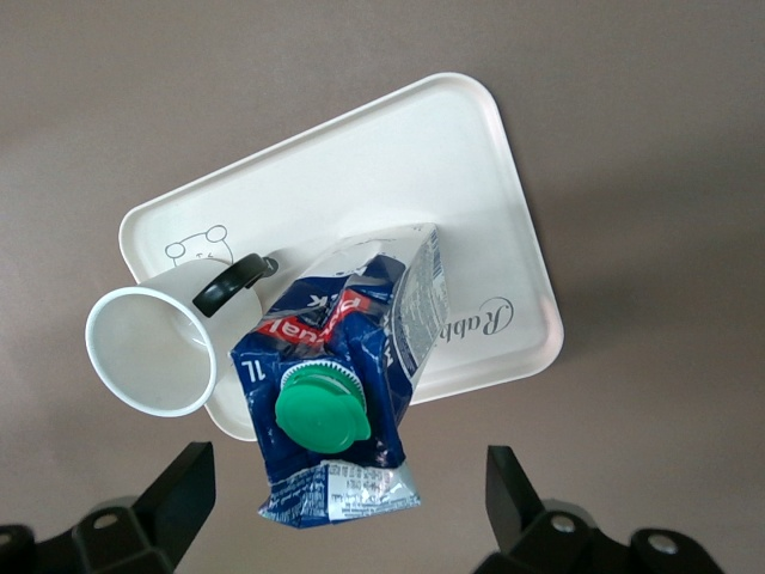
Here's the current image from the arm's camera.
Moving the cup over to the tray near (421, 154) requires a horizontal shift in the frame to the right.
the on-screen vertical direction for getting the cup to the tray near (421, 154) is up
